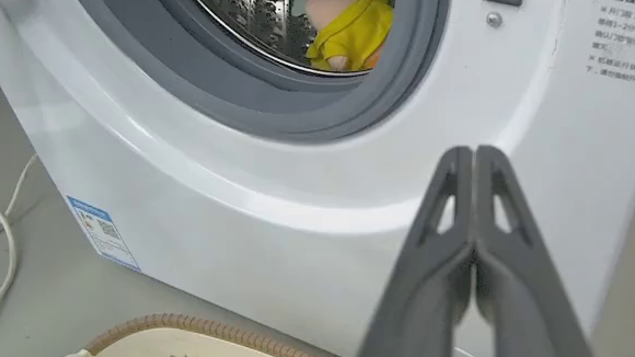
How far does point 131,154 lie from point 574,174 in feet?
1.38

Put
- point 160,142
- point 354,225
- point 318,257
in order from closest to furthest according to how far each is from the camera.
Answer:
point 354,225
point 318,257
point 160,142

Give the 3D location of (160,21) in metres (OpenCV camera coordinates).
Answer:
(-0.133, -0.138, 0.504)

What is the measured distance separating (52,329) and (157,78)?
415 mm

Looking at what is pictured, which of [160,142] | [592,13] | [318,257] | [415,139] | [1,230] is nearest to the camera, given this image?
[592,13]

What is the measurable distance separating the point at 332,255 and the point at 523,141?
0.23m

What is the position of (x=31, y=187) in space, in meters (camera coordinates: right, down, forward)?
(-0.432, 0.010, 0.964)

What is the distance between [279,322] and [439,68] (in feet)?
1.32

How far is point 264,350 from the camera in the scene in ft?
1.68

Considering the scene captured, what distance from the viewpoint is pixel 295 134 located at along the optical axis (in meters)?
0.44

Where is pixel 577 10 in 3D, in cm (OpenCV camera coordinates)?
(12.1, -8.0, 22.9)

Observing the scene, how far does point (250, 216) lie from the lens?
517 millimetres

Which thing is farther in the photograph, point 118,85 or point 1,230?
point 1,230

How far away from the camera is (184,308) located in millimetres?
735

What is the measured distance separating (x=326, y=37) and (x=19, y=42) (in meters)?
0.27

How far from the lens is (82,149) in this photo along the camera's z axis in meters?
0.61

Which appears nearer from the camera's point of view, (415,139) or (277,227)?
(415,139)

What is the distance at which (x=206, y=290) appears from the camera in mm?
687

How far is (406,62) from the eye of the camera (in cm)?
33.0

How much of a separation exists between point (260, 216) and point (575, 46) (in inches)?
13.17

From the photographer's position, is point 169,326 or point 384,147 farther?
point 169,326

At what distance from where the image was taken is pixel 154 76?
49.6 cm

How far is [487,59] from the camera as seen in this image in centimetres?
29.7
